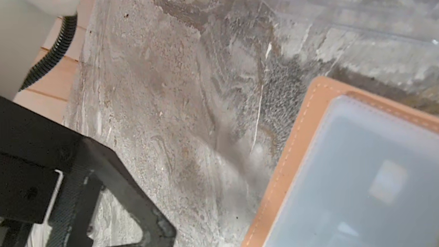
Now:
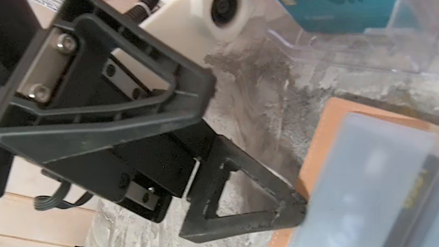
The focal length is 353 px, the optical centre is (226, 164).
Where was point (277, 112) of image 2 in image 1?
[256, 89]
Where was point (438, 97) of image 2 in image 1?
out of view
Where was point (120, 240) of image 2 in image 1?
hidden
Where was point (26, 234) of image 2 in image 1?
out of view
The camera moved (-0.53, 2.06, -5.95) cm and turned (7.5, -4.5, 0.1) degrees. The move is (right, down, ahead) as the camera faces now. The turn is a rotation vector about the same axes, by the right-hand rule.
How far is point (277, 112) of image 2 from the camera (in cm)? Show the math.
Same point in image 1: (256, 89)
Lens distortion: small, but non-square pixels can throw off triangulation
Depth by eye ~ 24.0 cm
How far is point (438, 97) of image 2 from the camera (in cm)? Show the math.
Same point in image 1: out of view, so can't triangulate
Depth by eye ~ 14.6 cm
